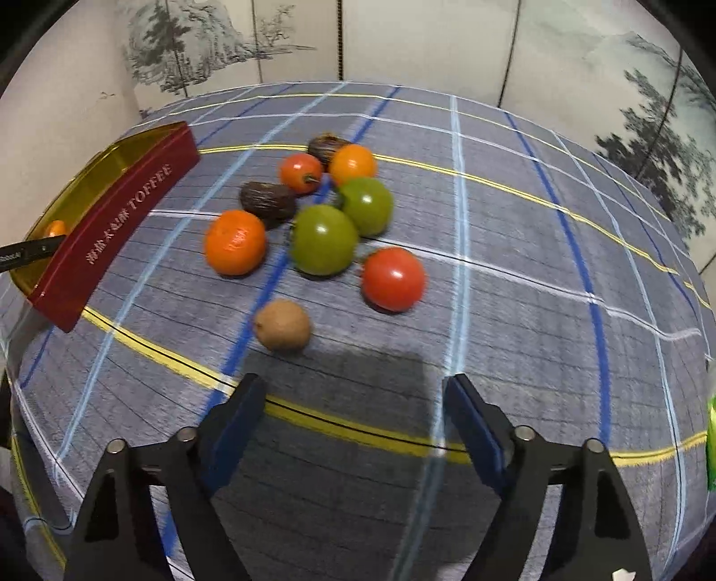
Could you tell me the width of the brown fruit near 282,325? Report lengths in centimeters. Probably around 2.6cm.
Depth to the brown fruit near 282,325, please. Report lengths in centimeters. That's 11.4cm.
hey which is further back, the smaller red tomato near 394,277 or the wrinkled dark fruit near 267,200 The wrinkled dark fruit is further away.
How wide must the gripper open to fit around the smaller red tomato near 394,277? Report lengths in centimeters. About 3.0cm across.
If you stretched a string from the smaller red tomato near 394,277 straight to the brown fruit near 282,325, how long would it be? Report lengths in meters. 0.054m
